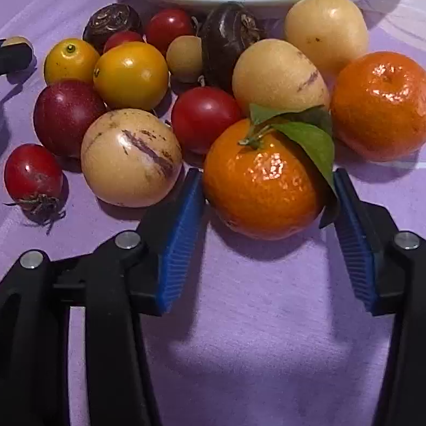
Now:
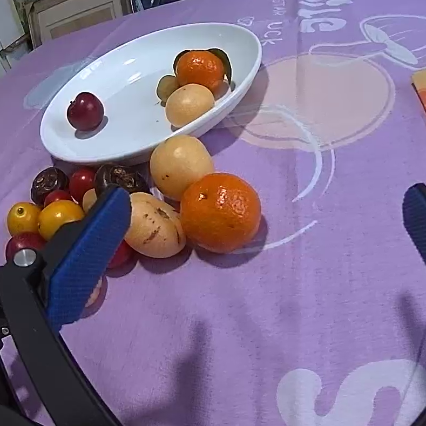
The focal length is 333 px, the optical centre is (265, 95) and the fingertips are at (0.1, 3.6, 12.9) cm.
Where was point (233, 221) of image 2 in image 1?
[419, 122]
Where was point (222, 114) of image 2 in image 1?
out of view
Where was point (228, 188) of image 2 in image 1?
[415, 76]
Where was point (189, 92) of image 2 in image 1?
out of view
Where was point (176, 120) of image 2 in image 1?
out of view
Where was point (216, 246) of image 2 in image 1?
[376, 150]
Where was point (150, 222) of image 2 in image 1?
[317, 88]
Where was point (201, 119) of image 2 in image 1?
out of view
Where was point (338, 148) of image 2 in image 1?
out of view
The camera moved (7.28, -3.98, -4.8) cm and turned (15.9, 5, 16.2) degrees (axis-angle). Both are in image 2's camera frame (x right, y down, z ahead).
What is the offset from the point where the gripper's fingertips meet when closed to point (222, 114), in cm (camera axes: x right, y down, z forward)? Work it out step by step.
Match in image 1: out of view, so can't triangulate
Depth by eye: about 27.0 cm
Right of the camera = (x - centre x) * depth / focal length = (222 - 265) * 27.0 / 333 = -3.5 cm
Down from the camera = (y - centre y) * depth / focal length = (114 - 95) * 27.0 / 333 = 1.5 cm
Offset = (right, down, depth) - fingertips = (-3.5, 1.5, 27.0) - (0.1, 3.6, 12.9) = (-3.6, -2.1, 14.1) cm
Would the fingertips close on that exact spot? no
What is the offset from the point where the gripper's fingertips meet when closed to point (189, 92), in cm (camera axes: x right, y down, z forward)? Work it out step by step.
Match in image 1: out of view, so can't triangulate
Depth by eye: about 28.2 cm
Right of the camera: about -6.6 cm
Down from the camera: about -0.2 cm
Offset = (right, down, depth) - fingertips = (-6.6, -0.2, 28.2) - (0.1, 3.6, 12.9) = (-6.7, -3.8, 15.3) cm
Would the fingertips close on that exact spot? no
